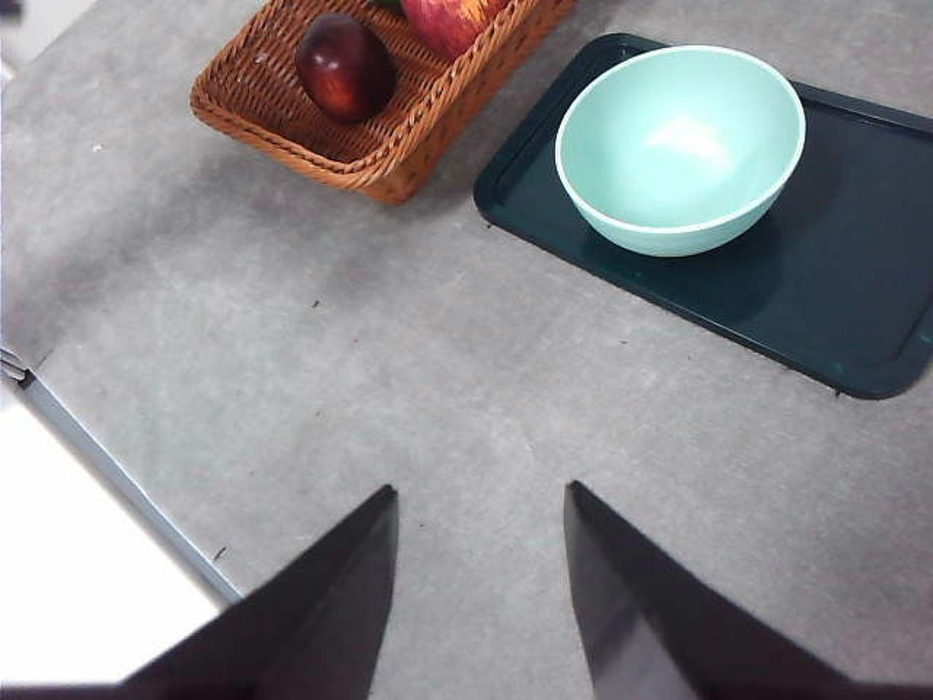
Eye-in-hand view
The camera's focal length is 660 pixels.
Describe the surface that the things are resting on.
a mottled grey surface
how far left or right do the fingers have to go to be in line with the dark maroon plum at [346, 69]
left 8.6 cm
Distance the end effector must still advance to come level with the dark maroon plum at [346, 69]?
~36.3 cm
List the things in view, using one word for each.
basket, fruit, bowl, tray, gripper
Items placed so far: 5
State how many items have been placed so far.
5 items
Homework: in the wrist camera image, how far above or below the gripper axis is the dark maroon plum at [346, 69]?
up 8.6 cm
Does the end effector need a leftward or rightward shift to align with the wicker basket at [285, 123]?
left
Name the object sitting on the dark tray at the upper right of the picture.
mint green bowl
